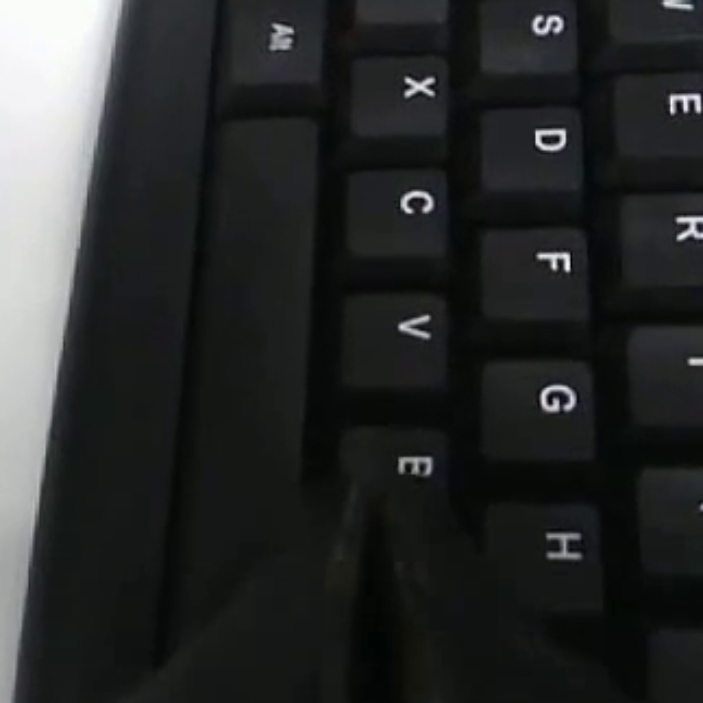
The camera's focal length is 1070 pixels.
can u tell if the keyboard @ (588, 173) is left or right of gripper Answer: right
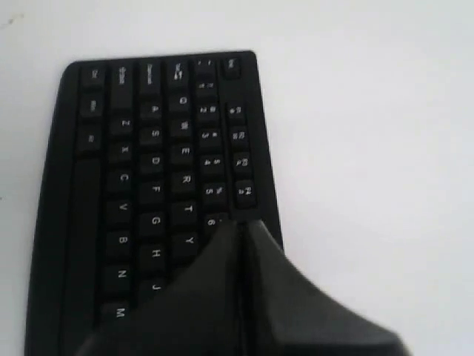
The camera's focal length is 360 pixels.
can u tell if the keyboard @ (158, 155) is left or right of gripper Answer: left
